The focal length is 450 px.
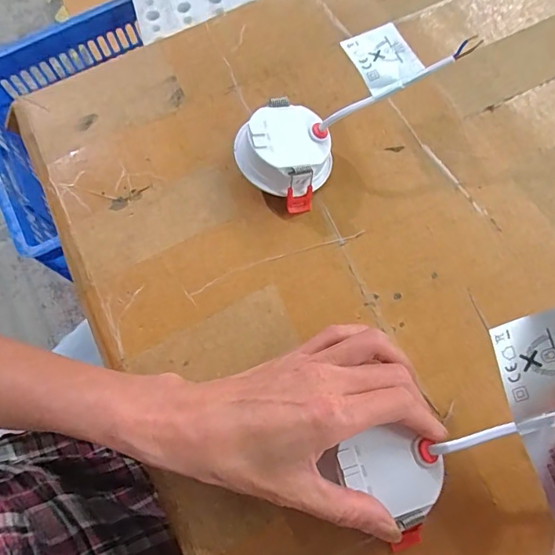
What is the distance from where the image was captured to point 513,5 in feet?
1.251

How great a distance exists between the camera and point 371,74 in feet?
1.019

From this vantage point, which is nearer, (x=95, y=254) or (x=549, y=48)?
(x=95, y=254)

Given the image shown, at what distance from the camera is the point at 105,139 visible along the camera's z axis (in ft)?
1.168

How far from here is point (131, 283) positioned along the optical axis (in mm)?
314

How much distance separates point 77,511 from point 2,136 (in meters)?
0.888

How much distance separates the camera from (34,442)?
375 millimetres

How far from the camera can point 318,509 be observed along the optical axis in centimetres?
22.0

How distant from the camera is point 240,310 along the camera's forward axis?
307 mm

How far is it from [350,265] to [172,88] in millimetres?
209

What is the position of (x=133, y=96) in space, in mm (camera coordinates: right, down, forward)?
(-118, -149, 369)

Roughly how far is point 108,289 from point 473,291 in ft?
0.823

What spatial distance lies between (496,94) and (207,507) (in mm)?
364

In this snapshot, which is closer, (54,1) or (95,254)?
(95,254)

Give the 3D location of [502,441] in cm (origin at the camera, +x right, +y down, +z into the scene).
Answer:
(13.7, 10.0, 27.3)

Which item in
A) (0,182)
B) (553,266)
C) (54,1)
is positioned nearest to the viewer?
(553,266)

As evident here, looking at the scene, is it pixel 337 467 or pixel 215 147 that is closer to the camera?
pixel 337 467

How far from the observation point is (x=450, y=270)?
309 mm

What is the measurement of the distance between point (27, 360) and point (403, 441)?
0.711 ft

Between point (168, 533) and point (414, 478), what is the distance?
0.201m

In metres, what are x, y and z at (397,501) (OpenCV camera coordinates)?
(0.063, 0.119, 0.238)

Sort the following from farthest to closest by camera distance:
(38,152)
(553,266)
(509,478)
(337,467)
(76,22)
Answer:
1. (76,22)
2. (38,152)
3. (553,266)
4. (509,478)
5. (337,467)

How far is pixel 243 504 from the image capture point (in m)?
0.263
